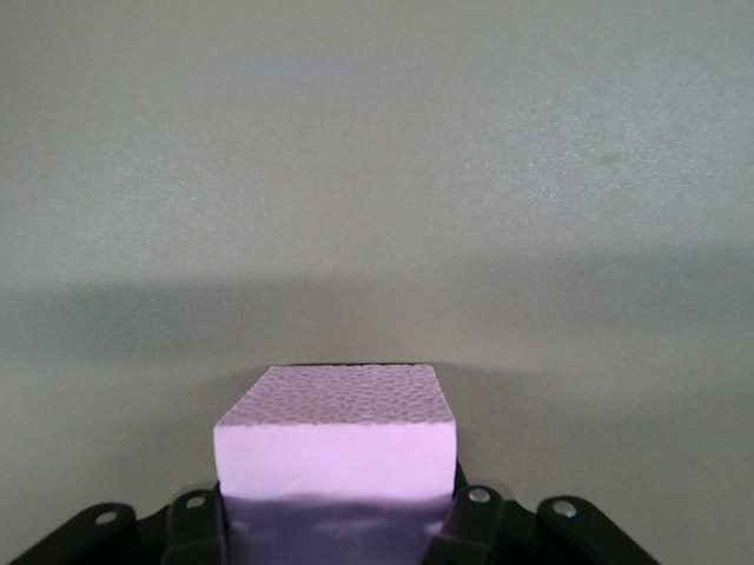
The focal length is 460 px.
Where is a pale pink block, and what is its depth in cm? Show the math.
Pixel: (333, 432)
Edges: (215, 433), (455, 433)
Apparent span = 455 - 215 = 240 px
Real span ~ 5.8 cm
Distance = focal length * real span / apparent span = 460 * 5.8 / 240 = 11.1 cm
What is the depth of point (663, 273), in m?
0.167
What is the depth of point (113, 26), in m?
0.166
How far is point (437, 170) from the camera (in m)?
0.167
